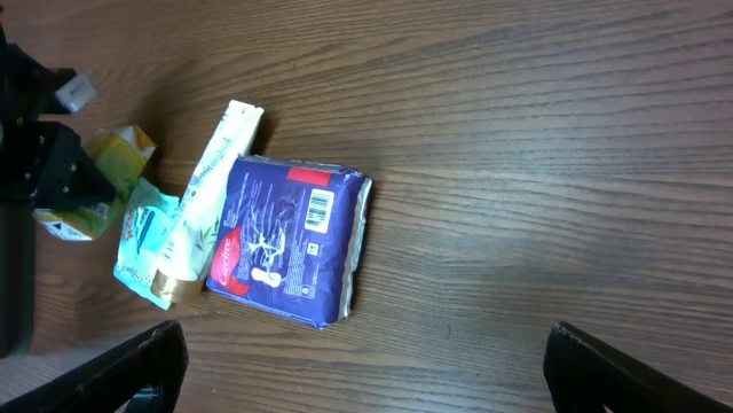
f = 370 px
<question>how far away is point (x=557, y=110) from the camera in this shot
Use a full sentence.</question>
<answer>Point (x=557, y=110) has a depth from the camera of 28.7 cm.</answer>
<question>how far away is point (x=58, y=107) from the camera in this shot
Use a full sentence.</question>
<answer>Point (x=58, y=107) has a depth from the camera of 32.4 cm.</answer>
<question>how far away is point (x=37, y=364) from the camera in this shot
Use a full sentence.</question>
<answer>Point (x=37, y=364) has a depth from the camera of 51.3 cm.</answer>
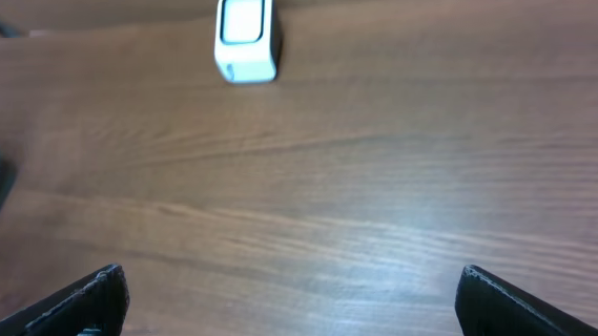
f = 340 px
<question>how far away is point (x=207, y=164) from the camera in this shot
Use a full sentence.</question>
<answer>Point (x=207, y=164) has a depth from the camera of 50.6 cm.</answer>
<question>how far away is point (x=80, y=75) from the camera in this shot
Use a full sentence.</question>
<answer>Point (x=80, y=75) has a depth from the camera of 67.0 cm.</answer>
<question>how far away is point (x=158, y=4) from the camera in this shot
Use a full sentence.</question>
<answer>Point (x=158, y=4) has a depth from the camera of 65.2 cm.</answer>
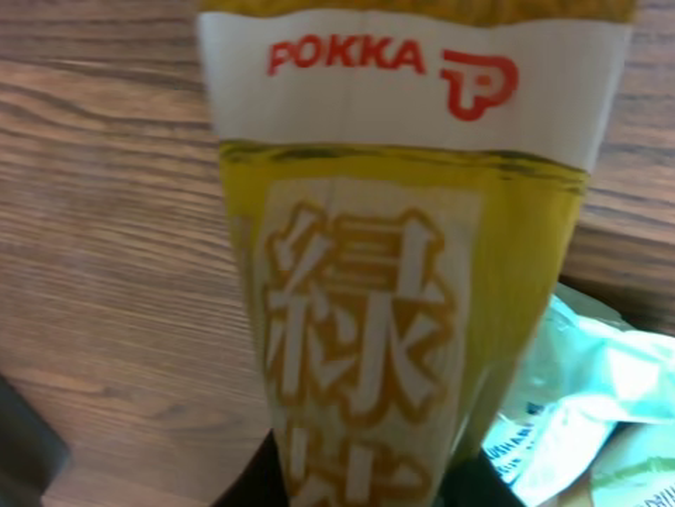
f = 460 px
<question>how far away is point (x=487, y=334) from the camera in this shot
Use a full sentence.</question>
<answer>Point (x=487, y=334) has a depth from the camera of 7.2 cm.</answer>
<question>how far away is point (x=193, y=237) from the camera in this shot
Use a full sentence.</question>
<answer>Point (x=193, y=237) has a depth from the camera of 15.3 cm.</answer>
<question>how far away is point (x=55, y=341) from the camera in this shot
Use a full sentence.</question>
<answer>Point (x=55, y=341) has a depth from the camera of 22.0 cm.</answer>
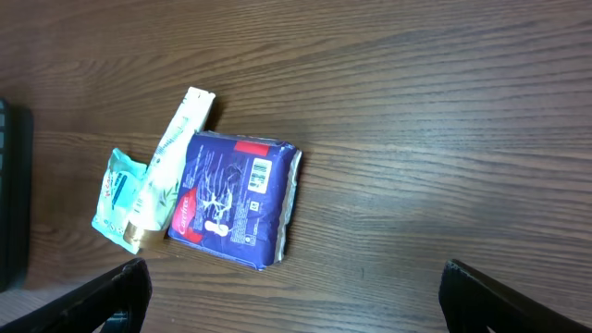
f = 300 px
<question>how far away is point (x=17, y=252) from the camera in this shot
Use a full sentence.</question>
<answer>Point (x=17, y=252) has a depth from the camera of 51.8 cm.</answer>
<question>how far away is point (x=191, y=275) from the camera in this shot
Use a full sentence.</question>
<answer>Point (x=191, y=275) has a depth from the camera of 38.9 cm.</answer>
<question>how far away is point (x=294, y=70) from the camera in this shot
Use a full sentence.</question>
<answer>Point (x=294, y=70) has a depth from the camera of 35.6 cm.</answer>
